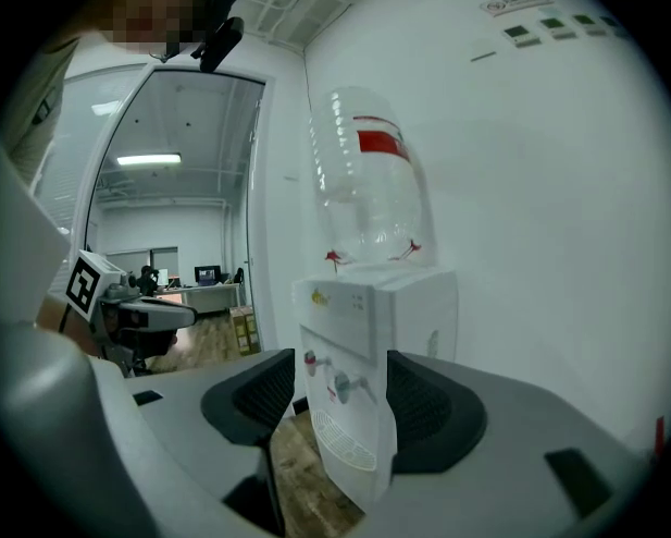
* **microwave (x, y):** not in frame
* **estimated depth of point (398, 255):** 317mm
